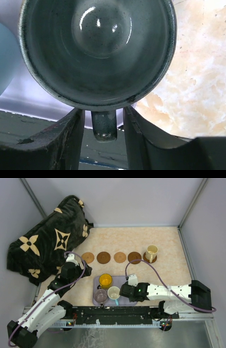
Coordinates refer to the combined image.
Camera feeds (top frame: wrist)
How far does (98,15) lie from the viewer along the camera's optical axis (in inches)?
5.04

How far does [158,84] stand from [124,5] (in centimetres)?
10.3

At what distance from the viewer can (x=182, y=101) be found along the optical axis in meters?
0.206

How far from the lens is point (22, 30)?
8.6 cm

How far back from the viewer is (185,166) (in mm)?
43

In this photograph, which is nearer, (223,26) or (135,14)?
(135,14)

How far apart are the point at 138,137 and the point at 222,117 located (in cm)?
18.2

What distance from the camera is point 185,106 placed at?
0.685ft

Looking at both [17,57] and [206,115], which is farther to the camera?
[206,115]

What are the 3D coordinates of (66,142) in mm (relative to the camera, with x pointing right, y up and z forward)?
(-22, -27, 81)

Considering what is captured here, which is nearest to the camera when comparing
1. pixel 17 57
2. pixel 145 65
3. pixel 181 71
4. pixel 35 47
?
pixel 35 47

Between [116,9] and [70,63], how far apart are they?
0.169ft

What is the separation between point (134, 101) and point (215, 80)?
14.1 cm

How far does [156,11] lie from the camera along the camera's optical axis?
0.104 m

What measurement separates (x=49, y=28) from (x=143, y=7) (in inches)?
2.39

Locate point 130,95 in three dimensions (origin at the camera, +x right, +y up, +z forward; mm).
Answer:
(10, -6, 102)

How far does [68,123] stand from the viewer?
10.1 centimetres

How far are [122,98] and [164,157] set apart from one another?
56 mm

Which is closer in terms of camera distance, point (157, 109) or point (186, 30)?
point (186, 30)

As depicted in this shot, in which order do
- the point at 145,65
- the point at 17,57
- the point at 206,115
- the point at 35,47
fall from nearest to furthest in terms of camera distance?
the point at 35,47, the point at 145,65, the point at 17,57, the point at 206,115

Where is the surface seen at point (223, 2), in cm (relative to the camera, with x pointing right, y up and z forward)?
(10.4, 7.8, 16.6)

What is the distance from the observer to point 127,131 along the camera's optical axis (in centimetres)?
12.2

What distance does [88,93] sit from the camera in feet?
0.359
